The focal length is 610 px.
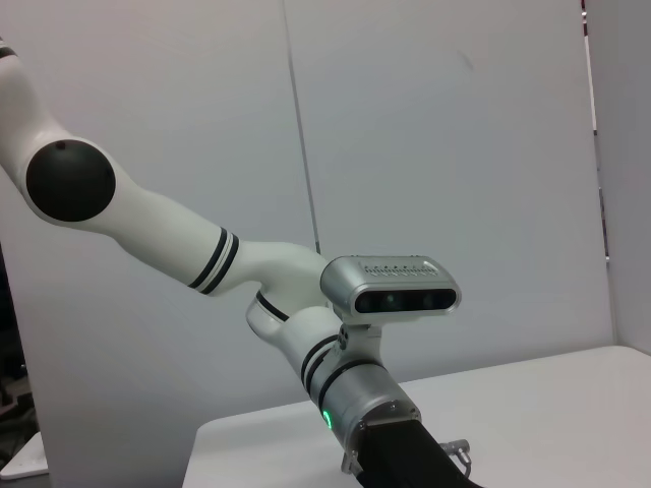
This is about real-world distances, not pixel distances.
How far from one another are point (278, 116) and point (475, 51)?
0.290 meters

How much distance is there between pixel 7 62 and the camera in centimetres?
47.7

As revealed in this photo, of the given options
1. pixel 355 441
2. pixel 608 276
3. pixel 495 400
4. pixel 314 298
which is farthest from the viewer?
pixel 608 276

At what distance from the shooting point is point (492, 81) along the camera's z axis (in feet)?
2.869

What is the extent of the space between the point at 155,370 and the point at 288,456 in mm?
254

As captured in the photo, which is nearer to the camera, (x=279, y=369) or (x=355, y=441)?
(x=355, y=441)

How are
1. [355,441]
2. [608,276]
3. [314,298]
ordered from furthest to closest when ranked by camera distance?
[608,276] → [314,298] → [355,441]

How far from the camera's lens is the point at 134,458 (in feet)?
2.881

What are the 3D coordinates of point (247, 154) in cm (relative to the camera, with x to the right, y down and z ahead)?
(-11.7, -12.6, 84.8)

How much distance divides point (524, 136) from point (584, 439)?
1.408ft

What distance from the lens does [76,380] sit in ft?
2.806

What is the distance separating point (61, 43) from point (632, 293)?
0.856m

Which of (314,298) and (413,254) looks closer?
(314,298)

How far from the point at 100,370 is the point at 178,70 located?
42.3cm

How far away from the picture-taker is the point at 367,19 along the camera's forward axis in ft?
2.764

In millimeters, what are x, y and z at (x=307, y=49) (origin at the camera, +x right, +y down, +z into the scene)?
(-34, -266, 839)

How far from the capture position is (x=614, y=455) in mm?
626

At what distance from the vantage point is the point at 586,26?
0.878 meters

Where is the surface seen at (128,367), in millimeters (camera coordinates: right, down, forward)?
(-283, 170, 861)

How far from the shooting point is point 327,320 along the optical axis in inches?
21.39

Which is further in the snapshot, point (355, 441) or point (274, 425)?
point (274, 425)

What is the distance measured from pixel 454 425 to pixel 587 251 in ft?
1.190

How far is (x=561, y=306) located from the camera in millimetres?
931
